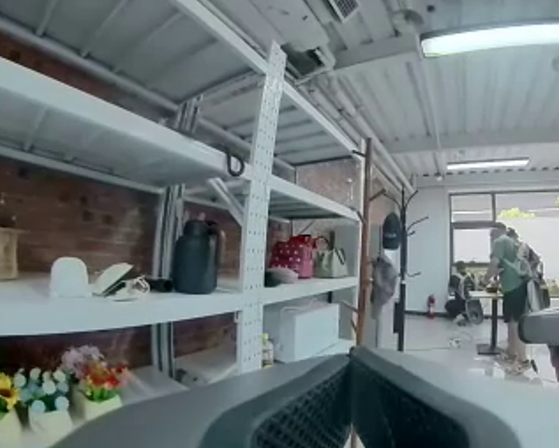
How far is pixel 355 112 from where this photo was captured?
2.281 m

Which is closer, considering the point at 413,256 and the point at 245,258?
the point at 245,258

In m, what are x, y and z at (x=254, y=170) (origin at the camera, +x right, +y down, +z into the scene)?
(-0.086, -0.182, 0.913)

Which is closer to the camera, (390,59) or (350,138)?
(390,59)

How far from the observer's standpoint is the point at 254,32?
156.5 cm

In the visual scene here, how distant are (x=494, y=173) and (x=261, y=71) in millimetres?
5343

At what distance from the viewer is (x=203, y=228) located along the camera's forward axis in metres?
0.816

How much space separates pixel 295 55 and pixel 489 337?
13.923 ft

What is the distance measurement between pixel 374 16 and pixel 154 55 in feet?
5.142

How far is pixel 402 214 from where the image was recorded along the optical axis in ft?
6.382

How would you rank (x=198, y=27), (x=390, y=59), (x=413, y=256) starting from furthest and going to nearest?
(x=413, y=256), (x=390, y=59), (x=198, y=27)

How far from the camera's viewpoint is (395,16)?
117.6 cm

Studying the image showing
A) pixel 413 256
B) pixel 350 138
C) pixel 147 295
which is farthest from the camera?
pixel 413 256

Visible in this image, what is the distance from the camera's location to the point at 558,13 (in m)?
0.916

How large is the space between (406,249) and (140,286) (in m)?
1.864

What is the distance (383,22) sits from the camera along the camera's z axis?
1605mm

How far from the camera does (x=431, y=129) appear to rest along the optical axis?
3023 mm

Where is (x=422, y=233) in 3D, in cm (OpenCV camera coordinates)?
(279.4, 19.3, 475.1)

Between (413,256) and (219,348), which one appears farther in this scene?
(413,256)

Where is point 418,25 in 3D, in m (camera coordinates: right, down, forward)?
(0.730, -1.160, 1.179)

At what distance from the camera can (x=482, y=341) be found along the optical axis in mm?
2797

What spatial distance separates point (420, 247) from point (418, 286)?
0.780m

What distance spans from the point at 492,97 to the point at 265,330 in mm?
3083
